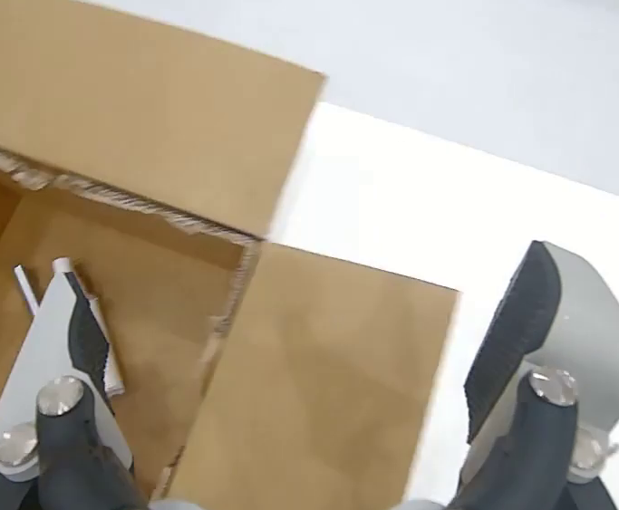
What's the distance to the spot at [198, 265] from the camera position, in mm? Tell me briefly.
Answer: Maybe 424 millimetres.
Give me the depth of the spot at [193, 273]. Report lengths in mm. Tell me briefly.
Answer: The camera is 424 millimetres from the spot at [193, 273].
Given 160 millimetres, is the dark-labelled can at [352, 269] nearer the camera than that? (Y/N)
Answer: This image doesn't seem to have a dark-labelled can in it.
